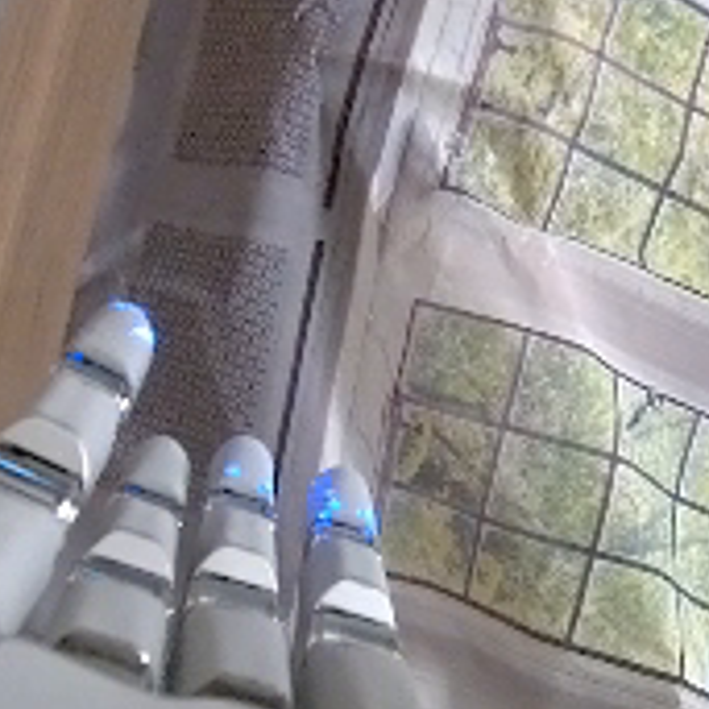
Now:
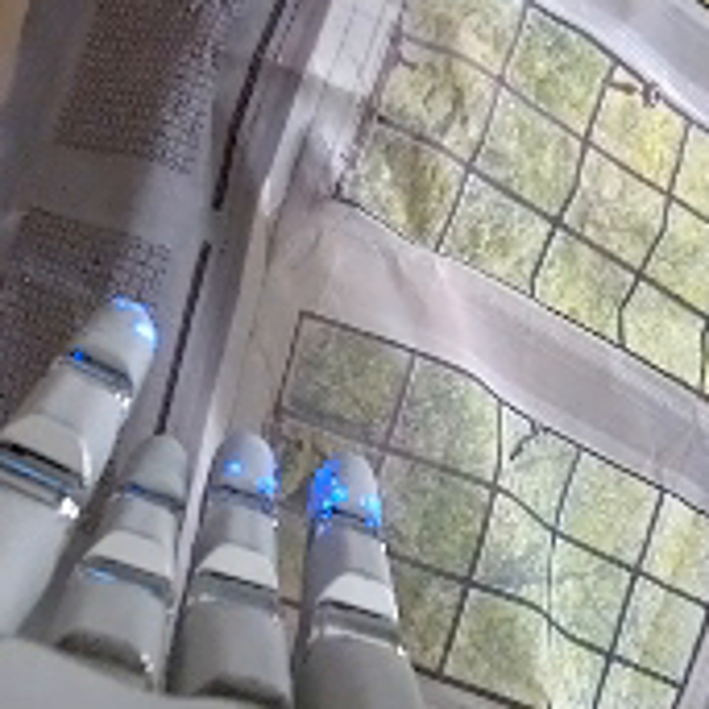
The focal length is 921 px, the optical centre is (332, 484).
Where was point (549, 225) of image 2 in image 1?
[656, 194]
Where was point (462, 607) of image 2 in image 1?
[587, 577]
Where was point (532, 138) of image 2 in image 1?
[635, 109]
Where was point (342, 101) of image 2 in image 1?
[443, 92]
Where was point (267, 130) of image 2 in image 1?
[373, 127]
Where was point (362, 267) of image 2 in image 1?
[473, 252]
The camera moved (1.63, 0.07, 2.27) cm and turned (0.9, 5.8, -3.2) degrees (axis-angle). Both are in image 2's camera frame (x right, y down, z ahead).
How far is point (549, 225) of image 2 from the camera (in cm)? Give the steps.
Same point in image 1: (656, 194)
Lens distortion: small, but non-square pixels can throw off triangulation
Depth ≈ 58.0 cm
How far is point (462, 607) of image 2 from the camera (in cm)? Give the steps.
Same point in image 1: (587, 577)
Lens distortion: small, but non-square pixels can throw off triangulation
Depth ≈ 54.0 cm
